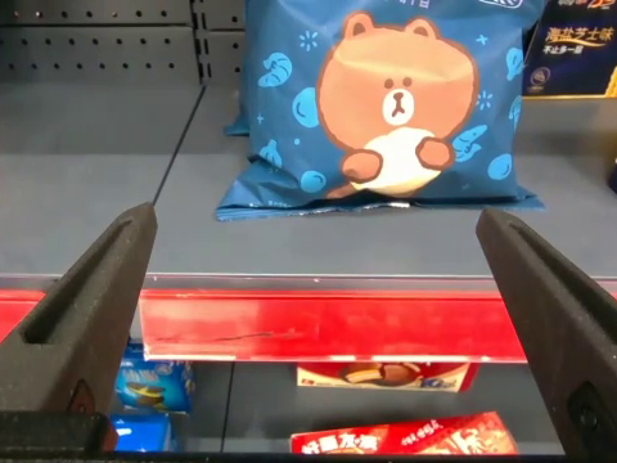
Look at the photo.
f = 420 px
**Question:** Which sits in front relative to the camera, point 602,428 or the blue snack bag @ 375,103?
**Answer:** point 602,428

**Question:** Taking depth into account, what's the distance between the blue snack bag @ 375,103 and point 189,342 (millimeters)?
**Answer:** around 185 millimeters

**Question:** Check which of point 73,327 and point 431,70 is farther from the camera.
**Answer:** point 431,70

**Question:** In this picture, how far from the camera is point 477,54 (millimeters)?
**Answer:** around 244 millimeters

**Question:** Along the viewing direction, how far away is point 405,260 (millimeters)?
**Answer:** around 248 millimeters

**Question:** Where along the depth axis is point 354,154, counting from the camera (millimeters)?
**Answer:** around 273 millimeters

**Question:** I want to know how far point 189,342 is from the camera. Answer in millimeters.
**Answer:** around 240 millimeters

